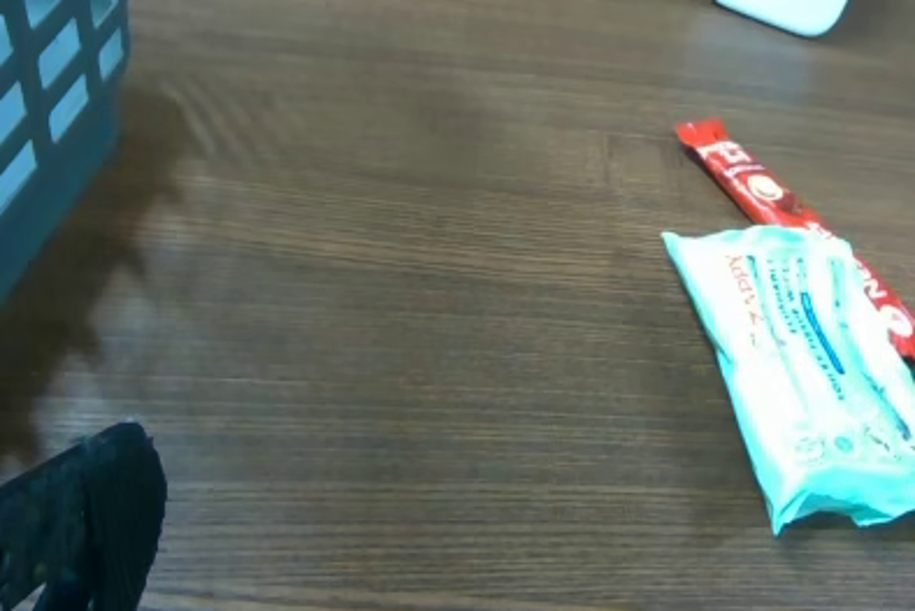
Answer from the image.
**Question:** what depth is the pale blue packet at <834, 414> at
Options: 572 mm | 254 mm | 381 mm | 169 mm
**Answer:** 254 mm

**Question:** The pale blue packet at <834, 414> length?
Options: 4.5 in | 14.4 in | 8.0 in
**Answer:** 4.5 in

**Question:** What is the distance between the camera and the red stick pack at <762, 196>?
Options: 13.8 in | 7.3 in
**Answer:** 13.8 in

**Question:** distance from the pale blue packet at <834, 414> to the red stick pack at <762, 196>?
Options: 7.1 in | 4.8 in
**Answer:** 4.8 in

